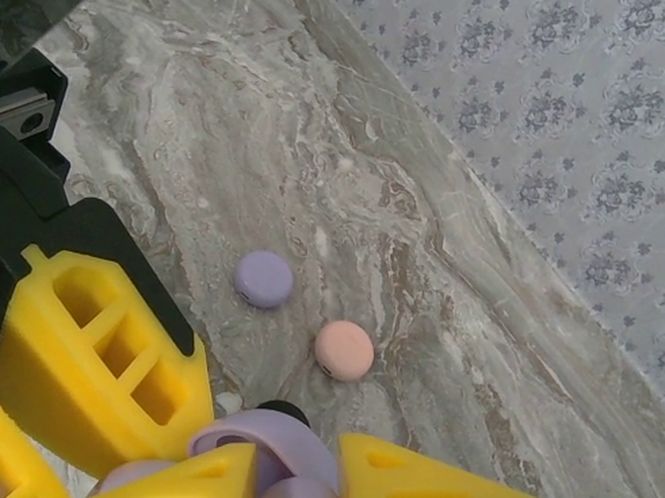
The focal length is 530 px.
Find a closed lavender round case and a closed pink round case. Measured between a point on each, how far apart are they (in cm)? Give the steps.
Closed lavender round case: pixel (263, 278), depth ≈ 43.0 cm
Closed pink round case: pixel (343, 349), depth ≈ 42.4 cm
Offset across the image ≈ 8.6 cm
Depth offset = 43.0 - 42.4 = 0.6 cm
Total distance = sqrt(offset across the image^2 + depth offset^2) = sqrt(8.6^2 + 0.6^2) = 8.6 cm
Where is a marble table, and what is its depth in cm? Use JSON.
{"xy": [423, 209], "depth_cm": 56.9}
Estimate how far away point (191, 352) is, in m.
0.116
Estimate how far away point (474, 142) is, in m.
0.646
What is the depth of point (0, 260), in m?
0.093
